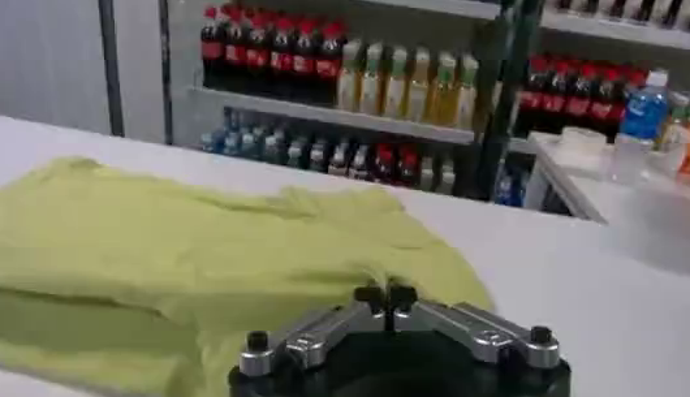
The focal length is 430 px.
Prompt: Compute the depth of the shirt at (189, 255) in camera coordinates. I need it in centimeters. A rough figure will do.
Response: 39 cm

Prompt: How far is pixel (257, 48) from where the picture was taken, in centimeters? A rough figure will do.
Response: 129 cm

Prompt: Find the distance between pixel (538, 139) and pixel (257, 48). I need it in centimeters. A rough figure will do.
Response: 84 cm

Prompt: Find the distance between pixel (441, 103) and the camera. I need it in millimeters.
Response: 1267 mm

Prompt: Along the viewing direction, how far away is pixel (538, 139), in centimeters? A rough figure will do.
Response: 103 cm

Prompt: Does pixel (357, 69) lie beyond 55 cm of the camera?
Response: Yep

